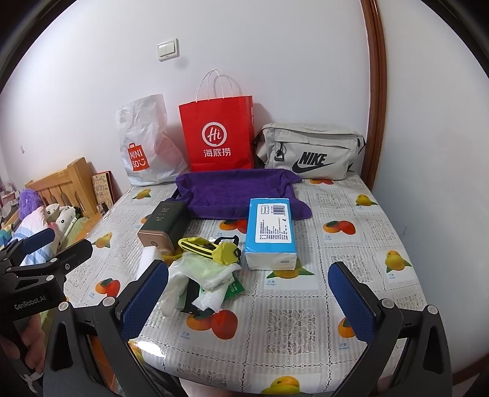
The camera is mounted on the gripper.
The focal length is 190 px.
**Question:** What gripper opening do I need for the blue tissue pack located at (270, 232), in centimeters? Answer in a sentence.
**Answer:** Measured across, the blue tissue pack located at (270, 232) comes to 8.8 cm.

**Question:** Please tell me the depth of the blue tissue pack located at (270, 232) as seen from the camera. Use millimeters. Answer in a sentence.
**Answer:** The blue tissue pack located at (270, 232) sits 340 mm from the camera.

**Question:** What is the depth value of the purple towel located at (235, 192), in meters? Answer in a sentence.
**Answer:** The purple towel located at (235, 192) sits 0.562 m from the camera.

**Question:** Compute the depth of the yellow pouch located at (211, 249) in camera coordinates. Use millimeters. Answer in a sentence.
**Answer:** The range from the camera to the yellow pouch located at (211, 249) is 305 mm.

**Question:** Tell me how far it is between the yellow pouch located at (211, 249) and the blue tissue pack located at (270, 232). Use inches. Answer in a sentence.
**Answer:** Measured in 3D, the distance from the yellow pouch located at (211, 249) to the blue tissue pack located at (270, 232) is 4.4 in.

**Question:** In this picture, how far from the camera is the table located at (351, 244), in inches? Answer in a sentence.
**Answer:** The table located at (351, 244) is at a depth of 14.5 in.

